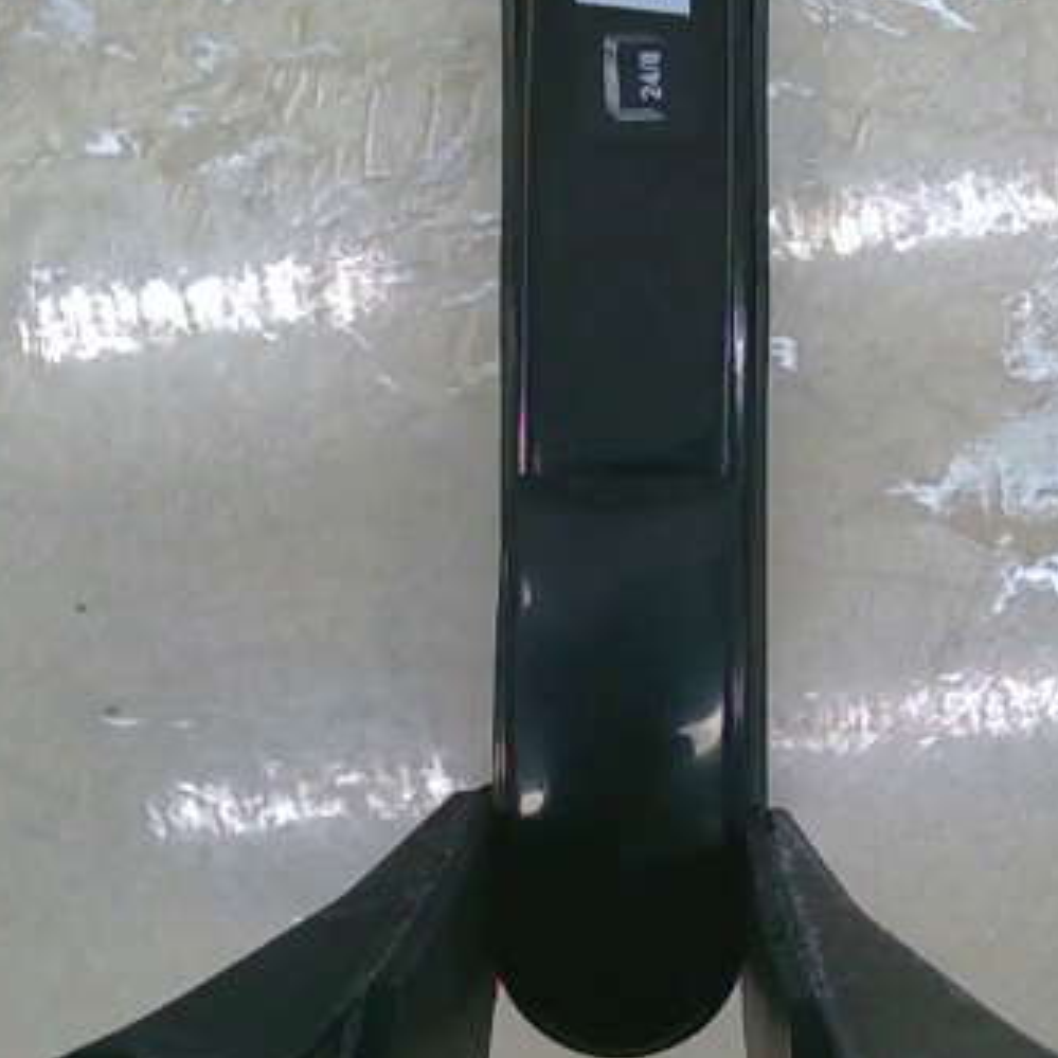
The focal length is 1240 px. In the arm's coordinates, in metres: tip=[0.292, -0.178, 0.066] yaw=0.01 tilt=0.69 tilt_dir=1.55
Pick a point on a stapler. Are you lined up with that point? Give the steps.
Stapler: pixel (630, 427)
Where the gripper would land if lowered vertically: (622, 830)
Offset right in the picture ≈ 0.000 m
Offset up in the picture ≈ 0.047 m
Picture right, in the arm's axes = (cos(yaw), sin(yaw)) = (cos(0.01), sin(0.01)) = (1.000, 0.010)
Picture up, in the arm's axes = (-sin(yaw), cos(yaw)) = (-0.010, 1.000)
Move = offset right × picture right + offset up × picture up = 0.000 × (1.000, 0.010) + 0.047 × (-0.010, 1.000) = (0.000, 0.047) m
New position = tip + move = (0.292, -0.178) + (0.000, 0.047) = (0.292, -0.131) m
Length of the move = √(0.000² + 0.047²) = 0.047 m
Lined up (within 0.02 m)? 0.047 ≥ 0.02, so no
